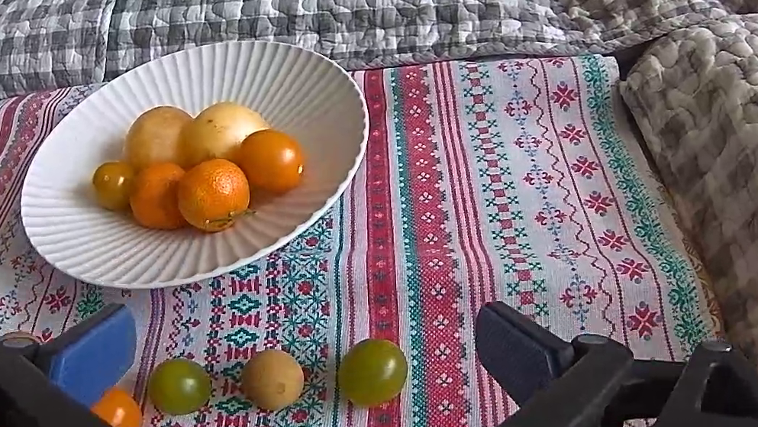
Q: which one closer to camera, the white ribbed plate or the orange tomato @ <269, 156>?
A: The orange tomato is nearer.
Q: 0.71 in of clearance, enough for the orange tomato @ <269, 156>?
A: Nope.
